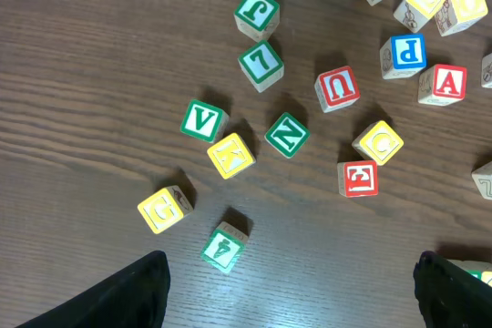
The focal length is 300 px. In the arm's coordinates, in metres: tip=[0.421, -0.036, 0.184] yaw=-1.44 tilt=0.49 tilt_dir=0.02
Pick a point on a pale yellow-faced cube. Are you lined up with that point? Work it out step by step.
Pale yellow-faced cube: pixel (377, 144)
Where the gripper would land: (277, 205)
Error right in the image ≈ 0.087 m
Error up in the image ≈ 0.057 m
Image right, in the arm's axes = (cos(yaw), sin(yaw)) = (cos(-1.44), sin(-1.44)) = (0.130, -0.991)
Image up, in the arm's axes = (-sin(yaw), cos(yaw)) = (0.991, 0.130)
Move = error right × image right + error up × image up = 0.087 × (0.130, -0.991) + 0.057 × (0.991, 0.130) = (0.068, -0.079) m
Target = tip + move = (0.421, -0.036) + (0.068, -0.079) = (0.489, -0.115) m
Length of the move = √(0.068² + (-0.079)²) = 0.104 m
Lined up (within 0.02 m)? 0.104 ≥ 0.02, so no
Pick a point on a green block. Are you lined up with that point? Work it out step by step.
Green block: pixel (286, 136)
Where the gripper would land: (277, 205)
Error right in the image ≈ 0.007 m
Error up in the image ≈ 0.063 m
Image right, in the arm's axes = (cos(yaw), sin(yaw)) = (cos(-1.44), sin(-1.44)) = (0.130, -0.991)
Image up, in the arm's axes = (-sin(yaw), cos(yaw)) = (0.991, 0.130)
Move = error right × image right + error up × image up = 0.007 × (0.130, -0.991) + 0.063 × (0.991, 0.130) = (0.063, 0.001) m
Target = tip + move = (0.421, -0.036) + (0.063, 0.001) = (0.484, -0.035) m
Length of the move = √(0.063² + 0.001²) = 0.063 m
Lined up (within 0.02 m)? 0.063 ≥ 0.02, so no
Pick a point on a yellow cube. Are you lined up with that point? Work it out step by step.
Yellow cube: pixel (230, 154)
Where the gripper would land: (277, 205)
Error right in the image ≈ -0.041 m
Error up in the image ≈ 0.047 m
Image right, in the arm's axes = (cos(yaw), sin(yaw)) = (cos(-1.44), sin(-1.44)) = (0.130, -0.991)
Image up, in the arm's axes = (-sin(yaw), cos(yaw)) = (0.991, 0.130)
Move = error right × image right + error up × image up = -0.041 × (0.130, -0.991) + 0.047 × (0.991, 0.130) = (0.041, 0.047) m
Target = tip + move = (0.421, -0.036) + (0.041, 0.047) = (0.462, 0.011) m
Length of the move = √(0.041² + 0.047²) = 0.062 m
Lined up (within 0.02 m)? 0.062 ≥ 0.02, so no
